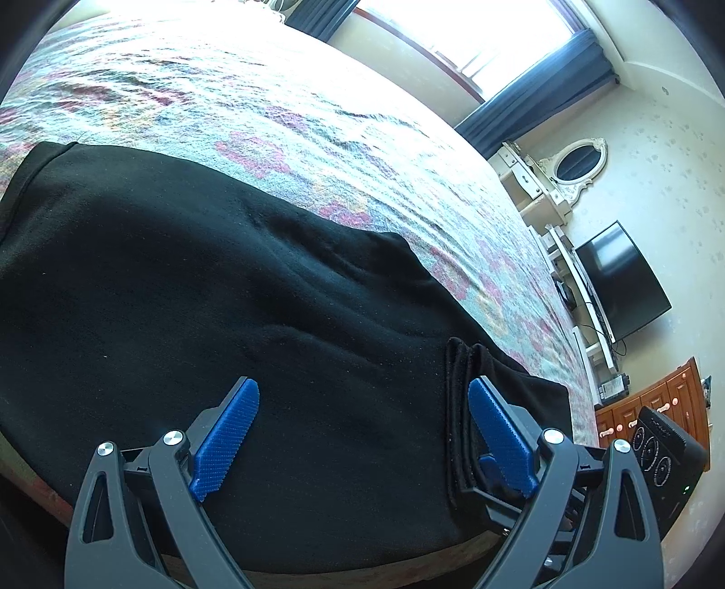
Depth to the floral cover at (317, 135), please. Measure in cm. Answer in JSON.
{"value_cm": 30.2}
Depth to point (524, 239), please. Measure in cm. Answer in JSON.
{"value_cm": 81.9}
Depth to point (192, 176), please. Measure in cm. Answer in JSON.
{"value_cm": 14.5}
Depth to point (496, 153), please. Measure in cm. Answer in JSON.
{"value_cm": 254.3}
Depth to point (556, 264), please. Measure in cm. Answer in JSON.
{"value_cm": 174.1}
